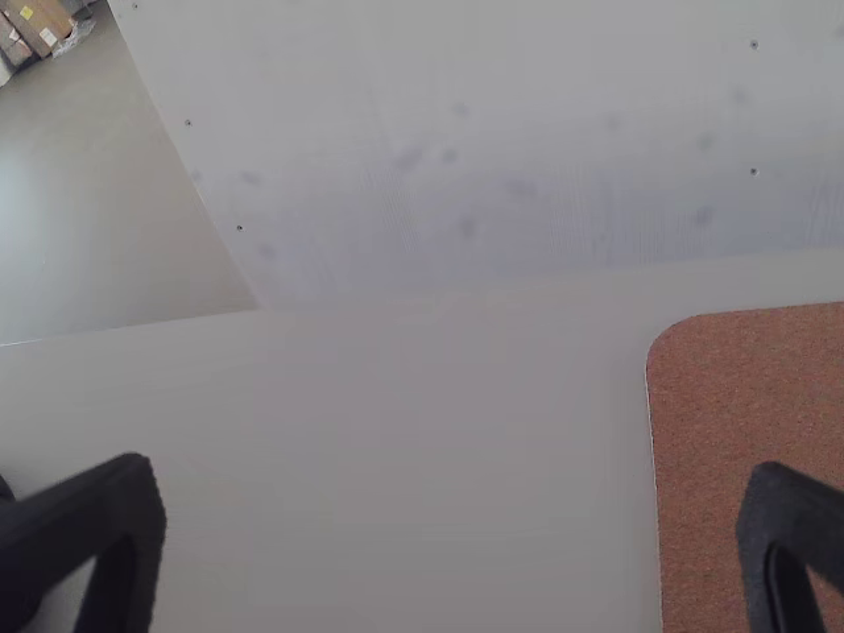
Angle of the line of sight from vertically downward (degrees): 46
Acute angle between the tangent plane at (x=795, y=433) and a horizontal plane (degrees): 0
